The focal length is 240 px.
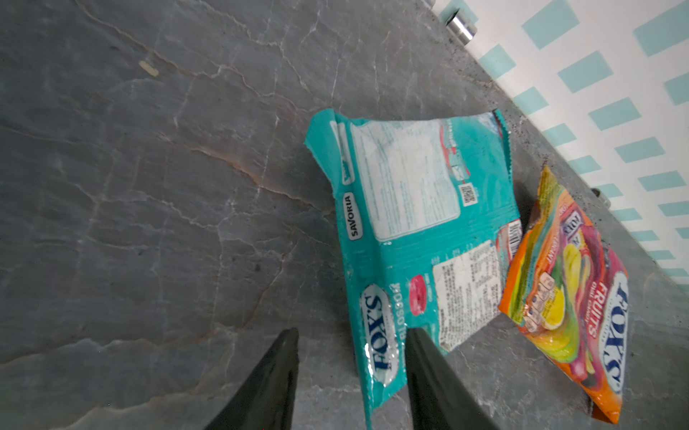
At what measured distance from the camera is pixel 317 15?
148mm

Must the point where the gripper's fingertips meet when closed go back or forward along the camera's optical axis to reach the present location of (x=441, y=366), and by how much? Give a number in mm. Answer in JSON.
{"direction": "back", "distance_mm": 24}

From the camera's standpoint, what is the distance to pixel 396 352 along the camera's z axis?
11.5 cm

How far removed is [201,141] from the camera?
0.109 metres

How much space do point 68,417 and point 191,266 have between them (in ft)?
0.178

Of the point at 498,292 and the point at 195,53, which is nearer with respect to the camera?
the point at 195,53

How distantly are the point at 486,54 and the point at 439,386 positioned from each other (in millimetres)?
291

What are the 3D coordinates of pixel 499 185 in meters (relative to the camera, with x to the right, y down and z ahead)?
(0.102, -0.015, 0.162)

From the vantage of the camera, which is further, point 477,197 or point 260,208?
point 477,197

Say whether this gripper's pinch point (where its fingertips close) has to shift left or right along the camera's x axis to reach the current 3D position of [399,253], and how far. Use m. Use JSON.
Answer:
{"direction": "right", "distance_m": 0.025}

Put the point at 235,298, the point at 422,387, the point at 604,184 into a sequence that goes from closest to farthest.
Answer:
the point at 422,387 → the point at 235,298 → the point at 604,184

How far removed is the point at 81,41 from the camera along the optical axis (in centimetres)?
9.6

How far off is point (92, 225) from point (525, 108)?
0.372 meters

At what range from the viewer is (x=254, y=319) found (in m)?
0.108

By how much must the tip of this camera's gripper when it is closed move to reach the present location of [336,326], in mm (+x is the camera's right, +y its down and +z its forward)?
(-6, 7, 29)

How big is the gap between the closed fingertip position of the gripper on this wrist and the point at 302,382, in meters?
0.038

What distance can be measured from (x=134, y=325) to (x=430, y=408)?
10.7 centimetres

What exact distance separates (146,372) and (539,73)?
36.0 centimetres

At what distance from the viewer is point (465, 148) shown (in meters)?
0.151

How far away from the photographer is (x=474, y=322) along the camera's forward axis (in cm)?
14.2

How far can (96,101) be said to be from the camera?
9.5cm

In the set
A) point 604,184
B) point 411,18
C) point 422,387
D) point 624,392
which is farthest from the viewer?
point 604,184

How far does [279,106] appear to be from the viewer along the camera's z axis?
12.8cm

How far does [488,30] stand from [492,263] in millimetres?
212

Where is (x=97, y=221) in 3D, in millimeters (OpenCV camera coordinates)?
(-94, 5, 90)

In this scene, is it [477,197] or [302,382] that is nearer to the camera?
[302,382]

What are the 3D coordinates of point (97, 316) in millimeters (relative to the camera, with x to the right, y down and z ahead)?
(-90, 36, 86)
